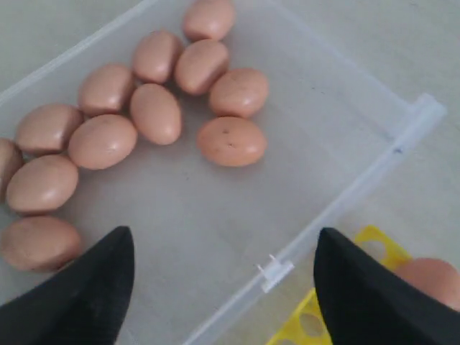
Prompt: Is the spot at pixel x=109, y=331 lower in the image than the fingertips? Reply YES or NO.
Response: YES

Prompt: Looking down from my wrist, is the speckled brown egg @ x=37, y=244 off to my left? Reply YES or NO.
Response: YES

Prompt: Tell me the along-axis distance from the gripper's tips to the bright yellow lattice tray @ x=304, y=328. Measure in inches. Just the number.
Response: 4

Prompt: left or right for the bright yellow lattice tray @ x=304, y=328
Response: right

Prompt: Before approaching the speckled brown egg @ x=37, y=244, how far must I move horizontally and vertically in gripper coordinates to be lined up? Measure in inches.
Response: left 5, down 3

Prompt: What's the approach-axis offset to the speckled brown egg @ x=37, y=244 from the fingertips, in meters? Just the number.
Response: 0.12

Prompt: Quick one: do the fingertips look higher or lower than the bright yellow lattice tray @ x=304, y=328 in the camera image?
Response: higher

